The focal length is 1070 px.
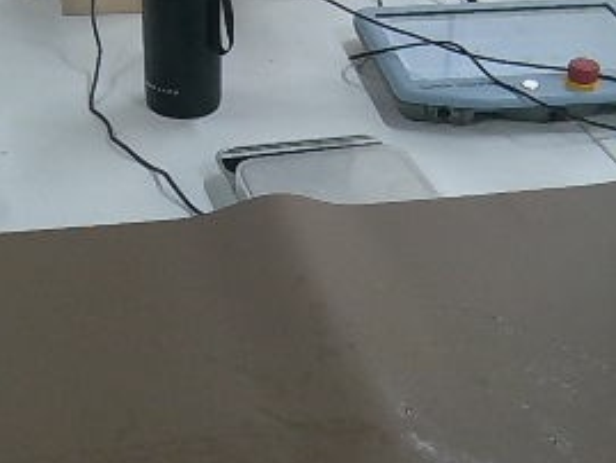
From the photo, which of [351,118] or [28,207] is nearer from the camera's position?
[28,207]

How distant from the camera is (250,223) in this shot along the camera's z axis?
0.622 meters

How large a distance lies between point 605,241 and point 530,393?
15.6 centimetres

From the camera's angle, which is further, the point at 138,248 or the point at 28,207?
the point at 28,207

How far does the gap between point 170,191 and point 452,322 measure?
1.195 feet

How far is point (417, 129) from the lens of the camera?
3.217ft

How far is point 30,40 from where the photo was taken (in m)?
1.108

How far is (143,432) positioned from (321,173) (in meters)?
0.391

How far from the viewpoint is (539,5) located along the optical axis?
3.839 feet

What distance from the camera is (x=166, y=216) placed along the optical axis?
2.742 feet

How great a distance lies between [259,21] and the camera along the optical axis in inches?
46.46

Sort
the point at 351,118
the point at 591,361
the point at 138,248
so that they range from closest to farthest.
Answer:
the point at 591,361 → the point at 138,248 → the point at 351,118

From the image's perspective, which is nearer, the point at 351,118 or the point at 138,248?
the point at 138,248

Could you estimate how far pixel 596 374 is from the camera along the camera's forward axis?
1.754ft

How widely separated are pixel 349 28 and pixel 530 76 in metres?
0.239

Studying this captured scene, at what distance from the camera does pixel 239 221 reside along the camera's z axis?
0.625 metres

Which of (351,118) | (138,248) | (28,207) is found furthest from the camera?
(351,118)

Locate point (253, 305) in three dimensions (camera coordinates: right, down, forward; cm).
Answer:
(-2.9, 4.0, 56.6)

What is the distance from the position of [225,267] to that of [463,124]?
0.458 m

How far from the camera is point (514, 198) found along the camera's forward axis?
2.224ft

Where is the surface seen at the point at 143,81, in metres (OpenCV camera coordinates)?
(-0.160, -0.145, 1.037)

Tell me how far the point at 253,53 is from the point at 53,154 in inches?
11.09

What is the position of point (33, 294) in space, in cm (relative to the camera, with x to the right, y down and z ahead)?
(-14.6, 3.4, 56.5)
